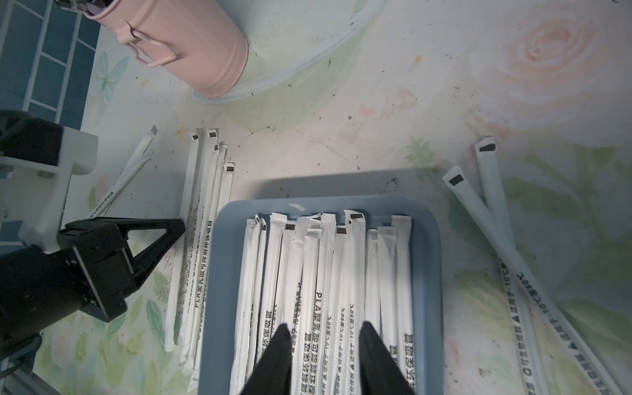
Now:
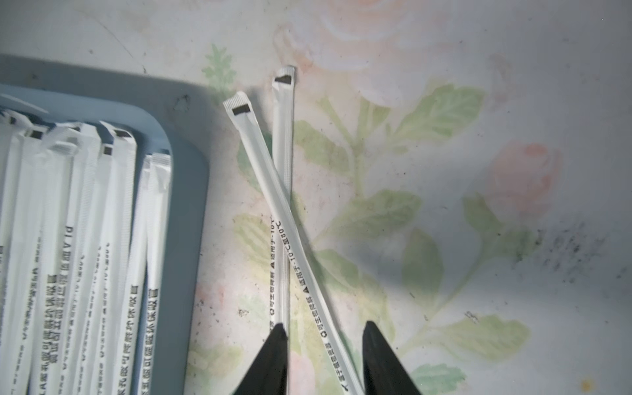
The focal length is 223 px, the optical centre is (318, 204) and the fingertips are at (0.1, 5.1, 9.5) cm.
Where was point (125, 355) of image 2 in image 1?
out of view
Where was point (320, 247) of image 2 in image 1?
[566, 297]
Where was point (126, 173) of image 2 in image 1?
[360, 245]
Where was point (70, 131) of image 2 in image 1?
[312, 221]
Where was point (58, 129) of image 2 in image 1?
[301, 221]
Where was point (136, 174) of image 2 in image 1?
[366, 245]
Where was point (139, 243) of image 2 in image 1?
[374, 304]
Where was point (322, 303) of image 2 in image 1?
[596, 363]
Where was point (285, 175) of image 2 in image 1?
[507, 227]
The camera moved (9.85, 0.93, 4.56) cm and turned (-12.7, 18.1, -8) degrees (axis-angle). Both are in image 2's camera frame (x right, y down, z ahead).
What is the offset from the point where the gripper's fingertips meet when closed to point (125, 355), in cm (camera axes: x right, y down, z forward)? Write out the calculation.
In image 1: out of view, so can't triangulate
Depth by eye ≈ 15.2 cm
Right of the camera ≈ -13.3 cm
Down from the camera ≈ 9.6 cm
From the fingertips = (right, down, depth) - fingertips = (-13.3, 9.6, 15.2) - (0.1, 5.1, 9.5) = (-13.4, 4.5, 5.7) cm
Would closing now pinch that exact spot? no
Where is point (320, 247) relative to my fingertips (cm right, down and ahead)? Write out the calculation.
In image 1: (566, 297)
Lens distortion: small
Corrected for the turn = (566, 297) rotated by (12.7, -18.1, 8) degrees = (430, 249)
Parallax in x = 430 - 320 = 110 px
Pixels from centre = 430 - 318 = 112 px
Depth = (focal length × move right - pixels from centre × move ahead) / parallax = (223 × 9.85 - 112 × 4.56) / 110 = (2196.55 - 510.72) / 110 = 1685.83 / 110 = 15.3 cm
Right of the camera ≈ 0.2 cm
Down from the camera ≈ 2.8 cm
From the fingertips = (right, down, depth) - fingertips = (0.2, 2.8, 15.3) - (0.1, 5.1, 9.5) = (0.1, -2.3, 5.8) cm
Would closing now pinch that exact spot? no
